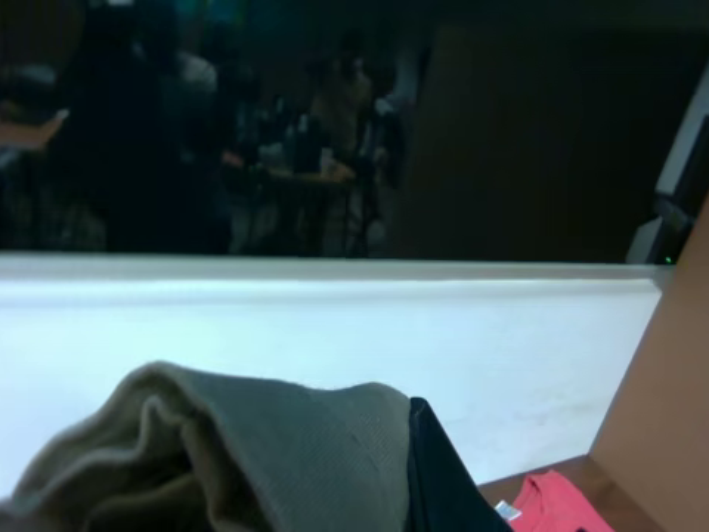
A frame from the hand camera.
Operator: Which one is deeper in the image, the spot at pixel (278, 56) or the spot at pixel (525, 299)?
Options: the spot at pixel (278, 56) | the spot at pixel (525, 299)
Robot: the spot at pixel (525, 299)
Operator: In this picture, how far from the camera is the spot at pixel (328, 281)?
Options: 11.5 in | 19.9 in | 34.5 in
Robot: 19.9 in
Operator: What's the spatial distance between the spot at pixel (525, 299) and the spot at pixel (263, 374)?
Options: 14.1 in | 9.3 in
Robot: 14.1 in
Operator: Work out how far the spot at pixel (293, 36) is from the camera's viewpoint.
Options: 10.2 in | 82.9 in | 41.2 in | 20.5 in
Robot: 20.5 in
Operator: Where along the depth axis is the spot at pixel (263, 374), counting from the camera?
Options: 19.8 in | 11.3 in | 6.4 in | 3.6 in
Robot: 19.8 in
